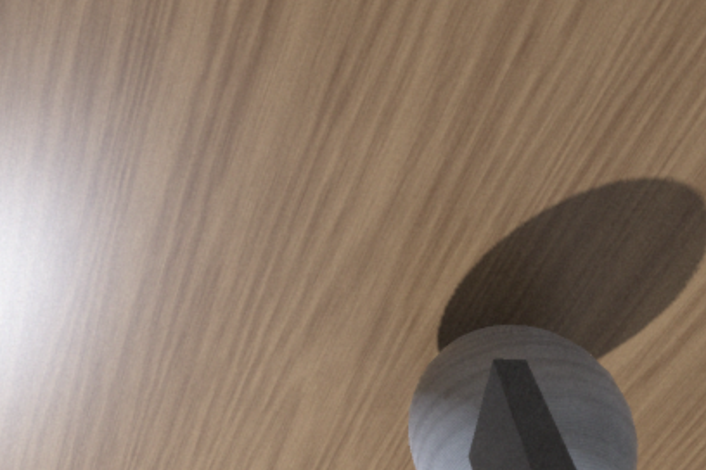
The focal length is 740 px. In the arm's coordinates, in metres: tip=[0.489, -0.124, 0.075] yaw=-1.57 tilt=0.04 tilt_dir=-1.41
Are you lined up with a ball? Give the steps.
Ball: pixel (568, 396)
Spot straight below the gripper: (205, 169)
Offset right in the image ≈ 0.085 m
Offset up in the image ≈ -0.039 m
Image right, in the arm's axes = (cos(yaw), sin(yaw)) = (cos(-1.57), sin(-1.57)) = (0.001, -1.000)
Image up, in the arm's axes = (-sin(yaw), cos(yaw)) = (1.000, 0.001)
Move = offset right * image right + offset up * image up = 0.085 * (0.001, -1.000) + (-0.039) * (1.000, 0.001) = (-0.039, -0.085) m
Target = tip + move = (0.489, -0.124) + (-0.039, -0.085) = (0.450, -0.209) m
Length of the move = sqrt((-0.039)^2 + (-0.085)^2) = 0.094 m
Lined up (within 0.02 m)? 0.094 >= 0.02, so no
